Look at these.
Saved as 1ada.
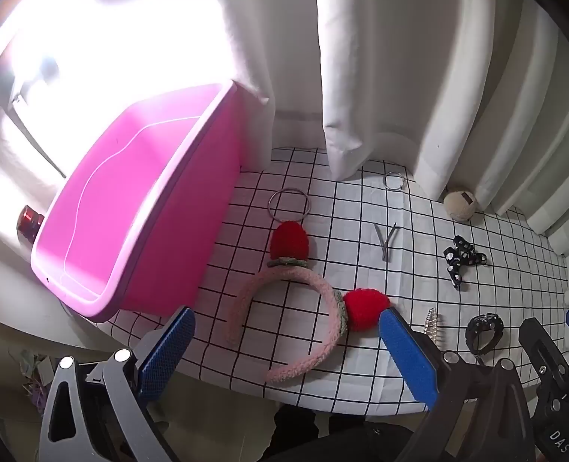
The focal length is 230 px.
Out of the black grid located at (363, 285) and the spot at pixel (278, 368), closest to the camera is the spot at pixel (278, 368).
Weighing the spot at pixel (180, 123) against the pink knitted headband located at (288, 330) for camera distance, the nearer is the pink knitted headband located at (288, 330).
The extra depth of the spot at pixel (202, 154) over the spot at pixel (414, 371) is 0.190 m.
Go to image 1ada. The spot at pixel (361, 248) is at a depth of 0.337 m.
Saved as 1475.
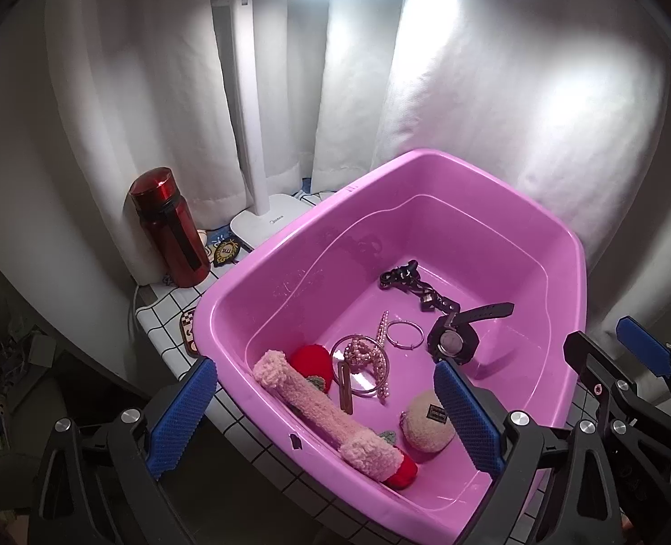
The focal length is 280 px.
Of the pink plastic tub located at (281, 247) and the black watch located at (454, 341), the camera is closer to the pink plastic tub.
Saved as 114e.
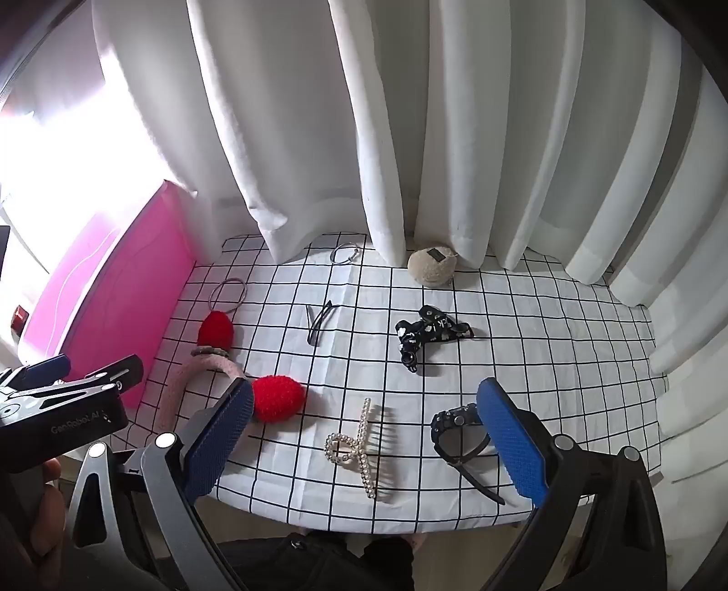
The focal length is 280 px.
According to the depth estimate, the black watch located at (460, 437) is 0.284 m from the camera.
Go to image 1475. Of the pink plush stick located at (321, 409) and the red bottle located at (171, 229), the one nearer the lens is the pink plush stick.
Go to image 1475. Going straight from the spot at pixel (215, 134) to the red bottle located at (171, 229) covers 0.150 m.
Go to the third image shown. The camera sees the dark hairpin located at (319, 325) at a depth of 0.378 m.
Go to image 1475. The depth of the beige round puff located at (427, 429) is 0.241 m.
